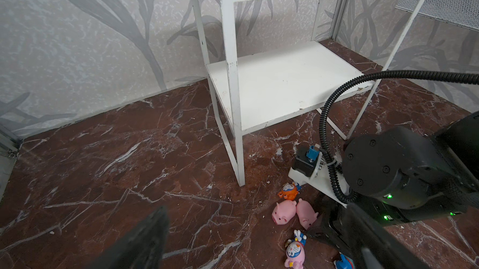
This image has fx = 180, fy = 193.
<question>Relative to the gripper, how far over to the left or right is the pink figurine near column 306, row 214?
Options: left: 9.6 cm | right: 9.6 cm</question>
<answer>right: 9.6 cm</answer>
<question>I need the distance between the fingertips and the pink pig near column 283, row 214.
Options: 47.6 cm | 8.0 cm | 14.5 cm | 26.3 cm</question>
<answer>26.3 cm</answer>
<question>Given the gripper's current pointing direction, how far ahead of the fingertips is the orange figurine near column 288, row 192?
Options: 33.2 cm | 18.4 cm</question>
<answer>18.4 cm</answer>
<question>Need to know: does aligning with the orange figurine near column 288, row 192 require a leftward move of the jaws?
Options: No | Yes</question>
<answer>No</answer>
